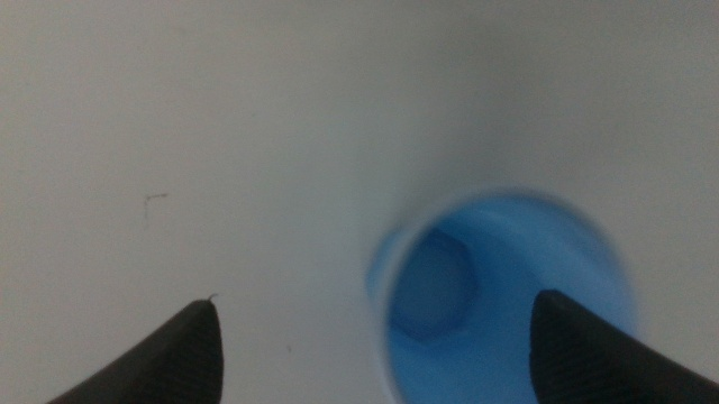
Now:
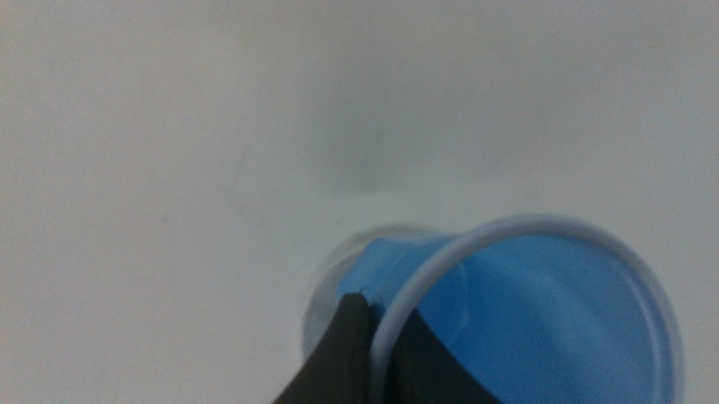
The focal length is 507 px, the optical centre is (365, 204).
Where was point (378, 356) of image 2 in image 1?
on the gripper
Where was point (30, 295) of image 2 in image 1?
out of view
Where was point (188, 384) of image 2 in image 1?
out of view
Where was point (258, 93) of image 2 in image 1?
out of view
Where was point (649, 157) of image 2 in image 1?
out of view
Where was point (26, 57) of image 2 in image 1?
out of view
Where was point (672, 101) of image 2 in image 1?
out of view
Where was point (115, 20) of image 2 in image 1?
out of view
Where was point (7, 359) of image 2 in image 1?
out of view
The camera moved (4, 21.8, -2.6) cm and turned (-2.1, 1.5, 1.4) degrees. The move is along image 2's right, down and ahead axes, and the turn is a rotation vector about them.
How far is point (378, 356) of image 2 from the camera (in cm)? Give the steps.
Match in image 1: it moves with the camera, so can't triangulate
Depth ~ 9.5 cm
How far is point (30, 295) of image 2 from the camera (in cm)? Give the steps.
Match in image 1: out of view, so can't triangulate
Depth ~ 20.4 cm
